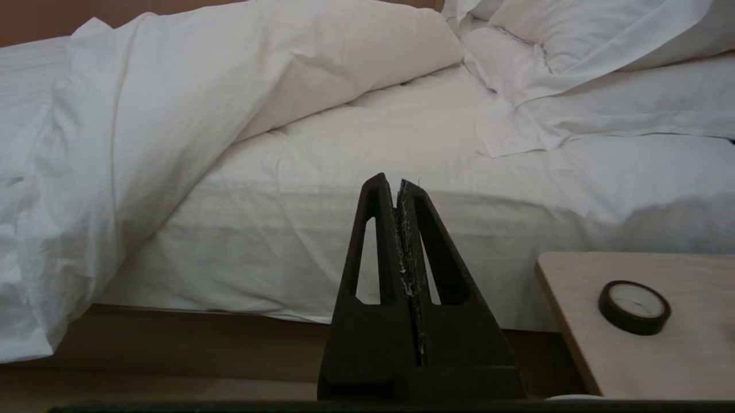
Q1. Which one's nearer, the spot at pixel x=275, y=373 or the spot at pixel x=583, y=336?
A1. spot at pixel x=583, y=336

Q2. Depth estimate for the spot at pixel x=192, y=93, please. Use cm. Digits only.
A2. 50.3

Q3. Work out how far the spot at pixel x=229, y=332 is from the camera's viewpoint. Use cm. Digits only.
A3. 70.0

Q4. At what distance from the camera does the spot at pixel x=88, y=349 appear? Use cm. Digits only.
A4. 77.7

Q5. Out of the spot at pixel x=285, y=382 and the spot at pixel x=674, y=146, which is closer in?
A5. spot at pixel x=674, y=146

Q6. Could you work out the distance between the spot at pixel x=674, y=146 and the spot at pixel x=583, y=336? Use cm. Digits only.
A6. 35.8

